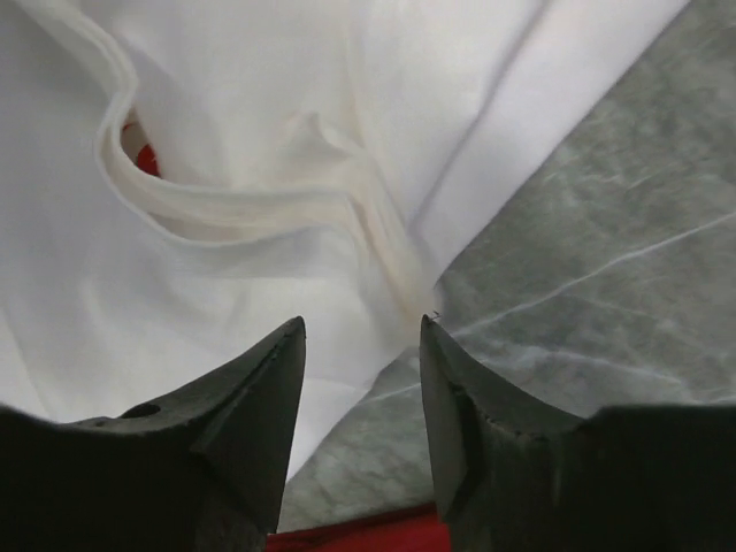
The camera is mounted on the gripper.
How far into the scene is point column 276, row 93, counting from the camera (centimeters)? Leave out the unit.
17.1

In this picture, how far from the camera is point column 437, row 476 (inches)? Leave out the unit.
4.3

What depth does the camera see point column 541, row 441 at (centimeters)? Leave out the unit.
4.2

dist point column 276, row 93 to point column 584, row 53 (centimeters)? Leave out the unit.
11.7

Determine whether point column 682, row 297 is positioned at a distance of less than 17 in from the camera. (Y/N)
Y.

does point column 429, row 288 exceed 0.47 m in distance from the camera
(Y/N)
N.

